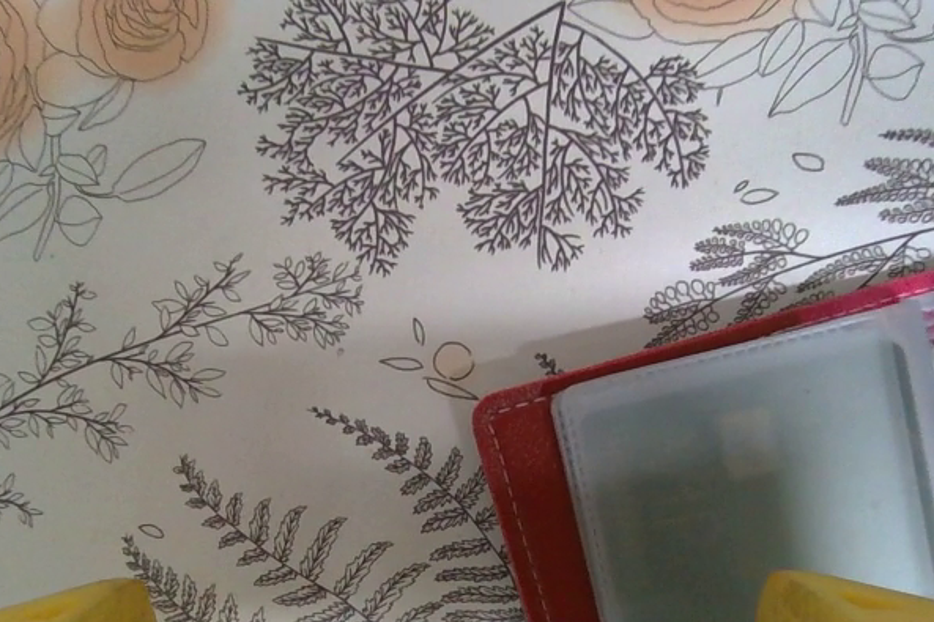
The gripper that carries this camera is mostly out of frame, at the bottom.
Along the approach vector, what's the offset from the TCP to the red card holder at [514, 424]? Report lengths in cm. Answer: About 2.6 centimeters.
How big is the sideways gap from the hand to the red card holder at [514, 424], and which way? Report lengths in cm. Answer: 1.0 centimeters to the right.
